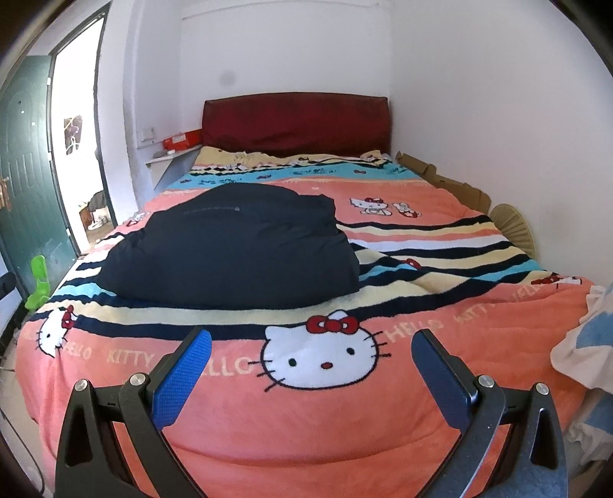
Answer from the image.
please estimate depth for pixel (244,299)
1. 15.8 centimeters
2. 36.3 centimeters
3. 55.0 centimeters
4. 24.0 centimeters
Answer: 2
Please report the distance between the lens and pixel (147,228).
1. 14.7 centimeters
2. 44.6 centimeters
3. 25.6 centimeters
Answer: 2
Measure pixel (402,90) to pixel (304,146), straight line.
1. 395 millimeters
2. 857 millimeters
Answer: 2
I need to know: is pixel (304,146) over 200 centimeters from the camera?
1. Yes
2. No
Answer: 2
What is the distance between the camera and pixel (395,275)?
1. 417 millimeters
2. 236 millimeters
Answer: 1
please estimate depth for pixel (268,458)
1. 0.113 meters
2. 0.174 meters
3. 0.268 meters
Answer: 2
